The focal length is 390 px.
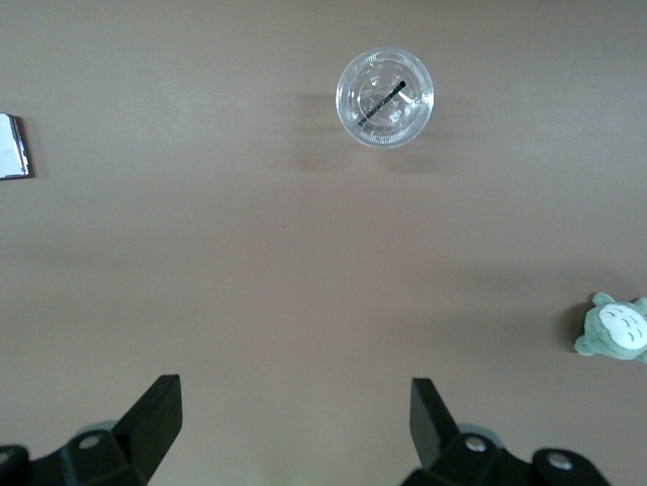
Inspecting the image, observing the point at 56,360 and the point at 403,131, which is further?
the point at 56,360

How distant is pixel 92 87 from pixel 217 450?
0.59 meters

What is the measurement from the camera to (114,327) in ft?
2.01

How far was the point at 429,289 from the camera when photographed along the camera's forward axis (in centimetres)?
57.8

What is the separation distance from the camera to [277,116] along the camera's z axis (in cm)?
53.9

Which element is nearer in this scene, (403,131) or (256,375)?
(403,131)

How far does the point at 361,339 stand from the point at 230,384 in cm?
22.2

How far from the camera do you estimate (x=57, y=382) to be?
0.64 meters

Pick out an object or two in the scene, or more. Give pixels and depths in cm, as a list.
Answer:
- black straw [386, 99]: 39.4 cm
- grey-green plush [614, 329]: 51.5 cm

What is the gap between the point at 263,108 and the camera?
53.7cm

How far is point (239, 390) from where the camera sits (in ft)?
2.05

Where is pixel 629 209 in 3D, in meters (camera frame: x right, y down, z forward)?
(0.425, -0.050, 0.542)

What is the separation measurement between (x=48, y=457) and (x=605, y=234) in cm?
65.3

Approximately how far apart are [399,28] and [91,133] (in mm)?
452

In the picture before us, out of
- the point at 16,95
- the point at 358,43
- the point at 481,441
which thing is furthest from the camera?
the point at 16,95

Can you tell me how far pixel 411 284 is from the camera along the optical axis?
0.58 metres

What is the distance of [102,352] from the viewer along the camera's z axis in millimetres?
622

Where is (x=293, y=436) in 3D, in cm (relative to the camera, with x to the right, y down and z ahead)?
(-5.3, 31.4, 63.7)
